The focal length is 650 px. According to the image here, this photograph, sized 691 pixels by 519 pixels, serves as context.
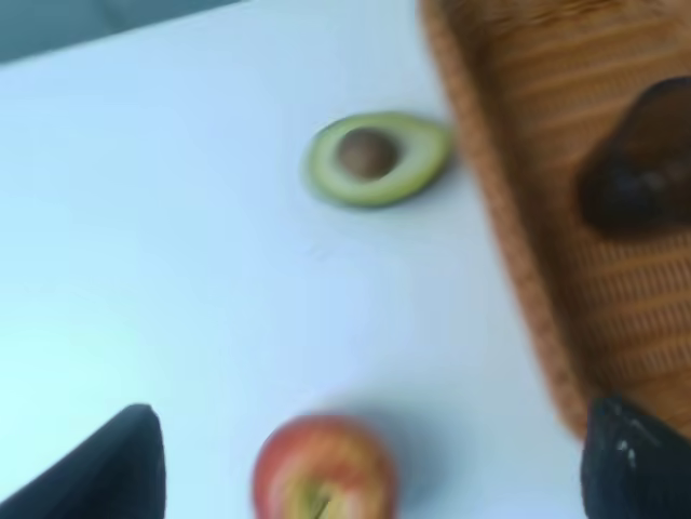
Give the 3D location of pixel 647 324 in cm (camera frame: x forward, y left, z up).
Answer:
(38.0, -17.0, -3.5)

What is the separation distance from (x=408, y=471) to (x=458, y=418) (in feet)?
0.139

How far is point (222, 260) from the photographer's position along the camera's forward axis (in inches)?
16.17

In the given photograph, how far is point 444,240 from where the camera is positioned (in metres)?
0.408

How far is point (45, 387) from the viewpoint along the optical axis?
0.400 m

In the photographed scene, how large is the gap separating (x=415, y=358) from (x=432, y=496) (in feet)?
0.260

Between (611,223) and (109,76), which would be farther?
(109,76)

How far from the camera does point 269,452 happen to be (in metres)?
0.329

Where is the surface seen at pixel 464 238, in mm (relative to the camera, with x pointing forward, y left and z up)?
(408, -71, 16)

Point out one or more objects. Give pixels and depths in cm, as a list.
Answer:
- basket (491, 184): 34.9 cm
- apple (325, 470): 31.9 cm

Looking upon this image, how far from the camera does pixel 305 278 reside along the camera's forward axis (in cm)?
40.7

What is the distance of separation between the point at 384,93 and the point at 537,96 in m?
0.095

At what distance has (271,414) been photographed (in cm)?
39.3

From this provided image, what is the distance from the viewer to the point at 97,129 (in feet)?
1.409

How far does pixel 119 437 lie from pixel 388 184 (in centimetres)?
28.9

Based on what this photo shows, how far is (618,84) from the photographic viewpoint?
15.95 inches
